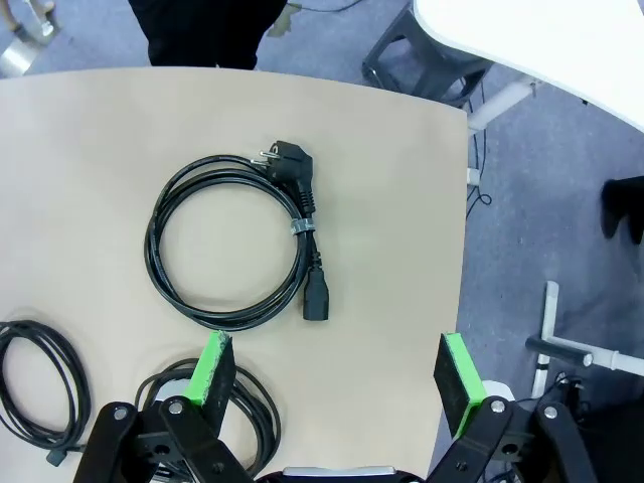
1. Where along the depth axis is the point at (238, 400), counting from the camera? No need to be exact.
approx. 299 mm
2. Point to a power plug, then give the depth in millimetres.
(292, 164), 304 mm
